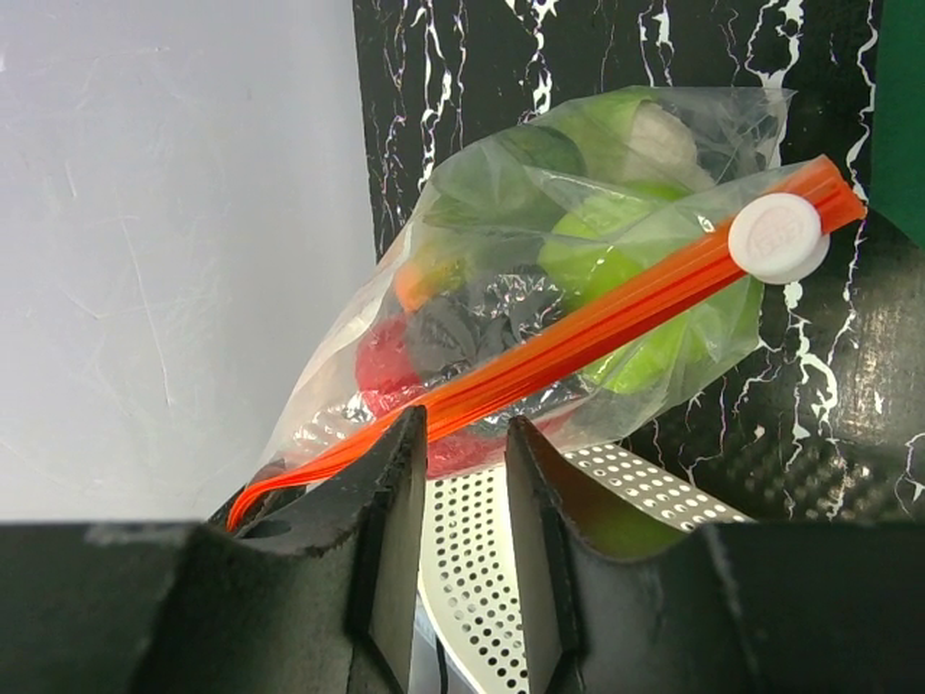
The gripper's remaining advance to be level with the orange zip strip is 2.3 cm.
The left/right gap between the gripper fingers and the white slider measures 7.2 cm right.
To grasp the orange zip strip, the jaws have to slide right.
